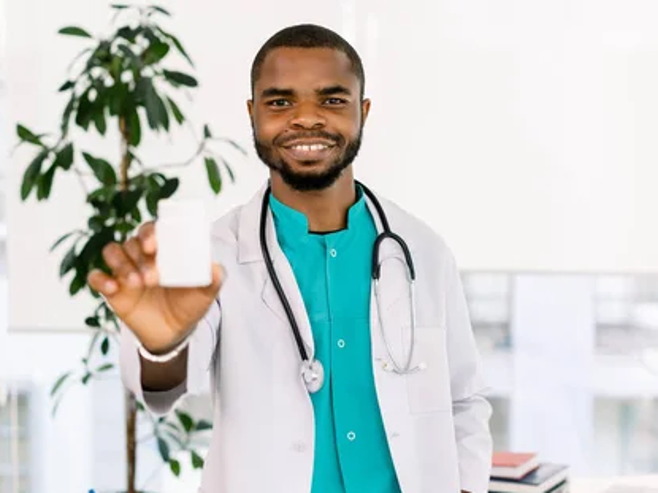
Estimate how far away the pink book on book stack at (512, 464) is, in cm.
243.6
